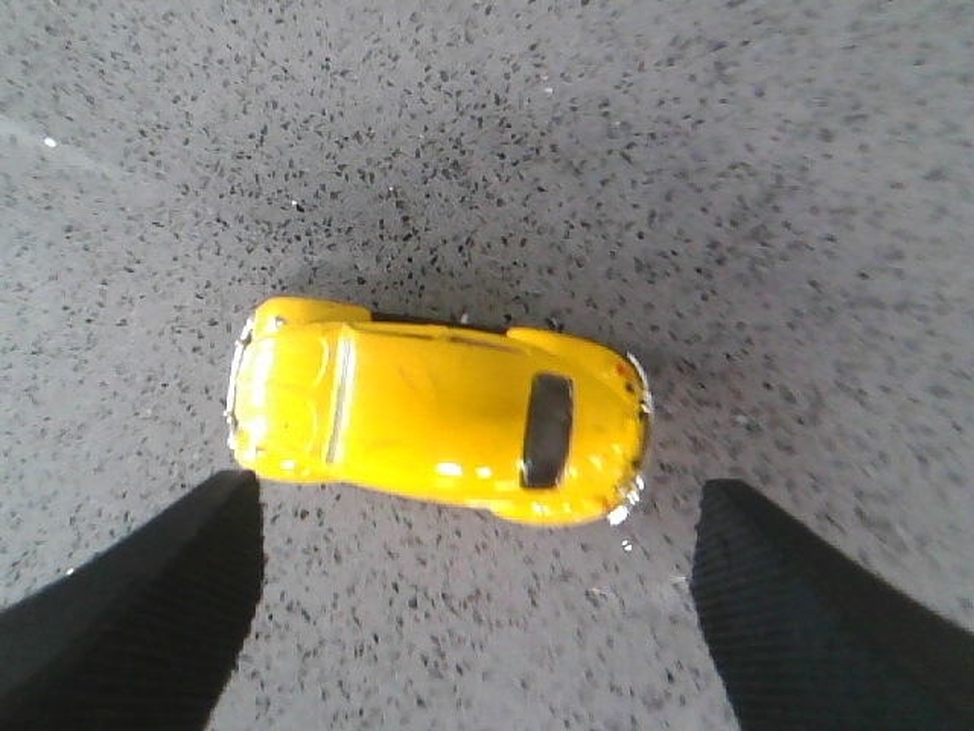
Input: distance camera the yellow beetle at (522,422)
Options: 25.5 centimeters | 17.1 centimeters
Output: 17.1 centimeters
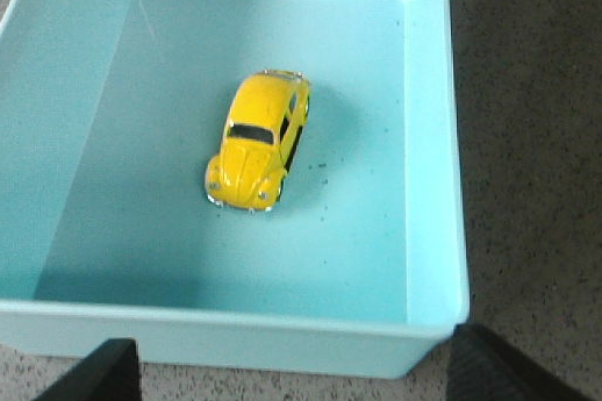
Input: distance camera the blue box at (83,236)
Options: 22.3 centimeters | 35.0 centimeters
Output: 35.0 centimeters
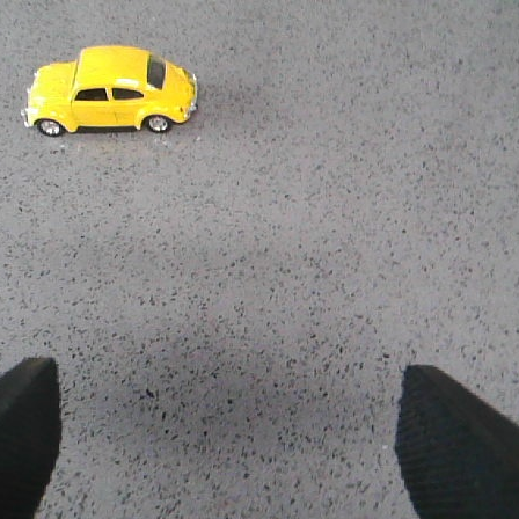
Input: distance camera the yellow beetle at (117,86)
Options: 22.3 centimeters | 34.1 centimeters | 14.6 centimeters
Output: 34.1 centimeters
